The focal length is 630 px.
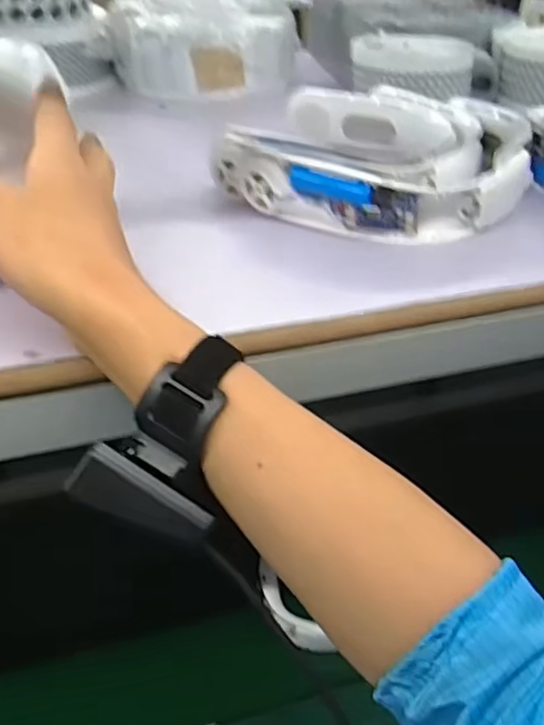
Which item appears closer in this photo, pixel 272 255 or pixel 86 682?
pixel 272 255

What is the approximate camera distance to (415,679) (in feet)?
0.866

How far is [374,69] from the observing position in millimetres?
779

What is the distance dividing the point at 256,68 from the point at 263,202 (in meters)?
0.454

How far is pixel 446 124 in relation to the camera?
0.601m

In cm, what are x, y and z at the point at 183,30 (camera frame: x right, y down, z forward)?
(-10.2, -40.9, 86.1)

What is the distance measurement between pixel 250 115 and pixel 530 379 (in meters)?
0.687

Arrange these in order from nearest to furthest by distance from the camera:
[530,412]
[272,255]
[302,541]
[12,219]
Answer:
[302,541], [12,219], [272,255], [530,412]

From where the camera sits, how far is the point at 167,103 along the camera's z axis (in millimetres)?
920

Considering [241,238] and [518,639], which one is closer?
[518,639]

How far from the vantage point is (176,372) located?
1.022ft

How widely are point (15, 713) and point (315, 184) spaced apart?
77.4 centimetres

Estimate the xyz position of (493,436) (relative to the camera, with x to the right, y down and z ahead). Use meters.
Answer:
(0.470, 0.157, 1.277)

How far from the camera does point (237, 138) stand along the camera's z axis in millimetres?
564

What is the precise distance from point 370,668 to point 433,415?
1.124m

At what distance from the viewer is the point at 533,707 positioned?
23.1 centimetres

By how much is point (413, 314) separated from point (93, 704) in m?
0.738

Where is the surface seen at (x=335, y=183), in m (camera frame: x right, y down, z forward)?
(0.051, -0.135, 0.496)

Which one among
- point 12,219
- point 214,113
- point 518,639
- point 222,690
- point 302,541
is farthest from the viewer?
point 214,113

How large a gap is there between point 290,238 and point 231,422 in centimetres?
25.5

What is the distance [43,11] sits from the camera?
0.881 meters

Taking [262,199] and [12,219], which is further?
[262,199]

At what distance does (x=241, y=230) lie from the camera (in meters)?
0.529
